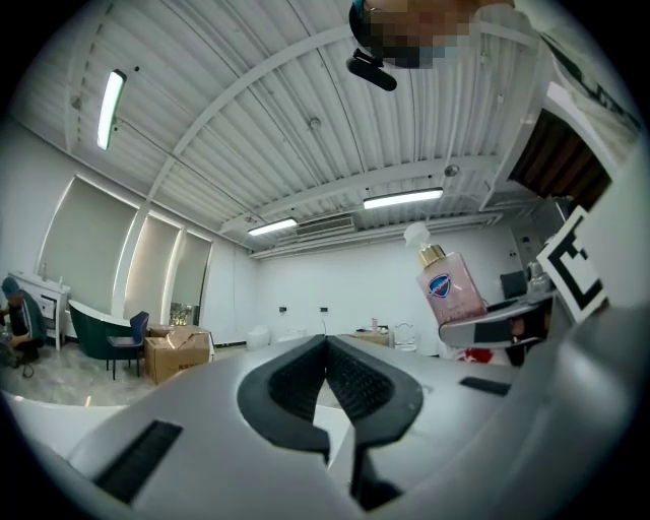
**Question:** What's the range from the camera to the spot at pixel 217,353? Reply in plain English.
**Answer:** Estimated at 8.6 ft.

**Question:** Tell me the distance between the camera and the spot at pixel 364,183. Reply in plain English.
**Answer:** Roughly 6.5 ft.

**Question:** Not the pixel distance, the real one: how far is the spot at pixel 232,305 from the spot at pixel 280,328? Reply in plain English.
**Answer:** The distance is about 4.7 ft.

